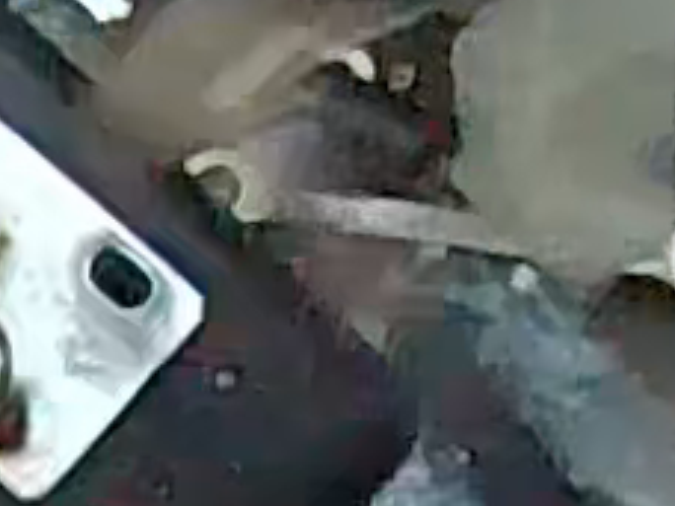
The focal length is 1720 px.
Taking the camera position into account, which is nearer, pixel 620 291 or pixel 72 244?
pixel 72 244

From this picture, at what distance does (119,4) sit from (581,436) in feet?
0.616

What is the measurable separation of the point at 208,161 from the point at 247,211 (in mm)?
20

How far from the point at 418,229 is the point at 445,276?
0.054 feet

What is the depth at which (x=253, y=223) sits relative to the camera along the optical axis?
52.2cm

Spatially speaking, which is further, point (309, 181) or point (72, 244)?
point (309, 181)

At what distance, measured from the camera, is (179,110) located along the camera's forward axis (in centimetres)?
52.9

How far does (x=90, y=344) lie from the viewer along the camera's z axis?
1.258 feet

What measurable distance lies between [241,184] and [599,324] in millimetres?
115

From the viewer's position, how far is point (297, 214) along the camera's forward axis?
1.721 feet

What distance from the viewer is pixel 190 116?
1.736 feet

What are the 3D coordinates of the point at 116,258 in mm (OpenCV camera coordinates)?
(-50, 1, 389)

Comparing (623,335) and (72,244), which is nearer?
(72,244)

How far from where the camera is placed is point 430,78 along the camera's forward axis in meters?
0.540

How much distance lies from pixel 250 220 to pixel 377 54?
2.67 inches

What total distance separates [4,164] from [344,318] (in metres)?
0.162

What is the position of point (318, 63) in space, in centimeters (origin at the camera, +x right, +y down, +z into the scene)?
(-0.6, -5.9, 54.0)

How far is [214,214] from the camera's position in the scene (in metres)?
0.521

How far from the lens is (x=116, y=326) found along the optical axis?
38.6 cm

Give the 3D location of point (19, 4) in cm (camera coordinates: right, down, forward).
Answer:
(-9.8, -7.7, 52.5)

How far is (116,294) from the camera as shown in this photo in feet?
1.274
